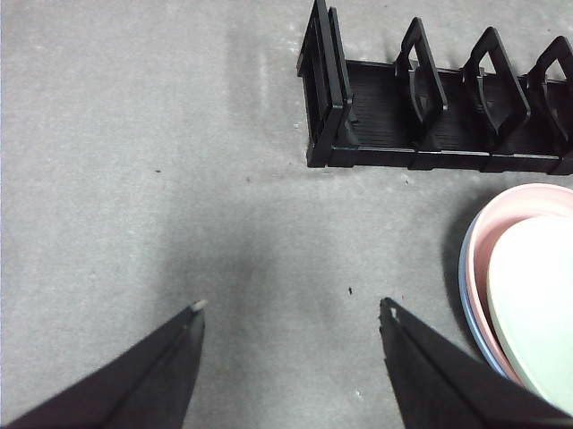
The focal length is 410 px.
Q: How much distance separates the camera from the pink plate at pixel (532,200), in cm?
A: 36.5 centimetres.
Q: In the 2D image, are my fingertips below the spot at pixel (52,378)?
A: No.
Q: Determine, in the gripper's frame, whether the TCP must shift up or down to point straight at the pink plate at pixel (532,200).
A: Down.
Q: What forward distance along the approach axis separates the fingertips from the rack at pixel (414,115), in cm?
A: 28.2 centimetres.
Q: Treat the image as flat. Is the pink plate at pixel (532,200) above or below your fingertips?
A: Above.
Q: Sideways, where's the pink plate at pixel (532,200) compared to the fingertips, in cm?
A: Right 21.2 centimetres.
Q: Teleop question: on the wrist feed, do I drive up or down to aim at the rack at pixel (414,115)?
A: Up.
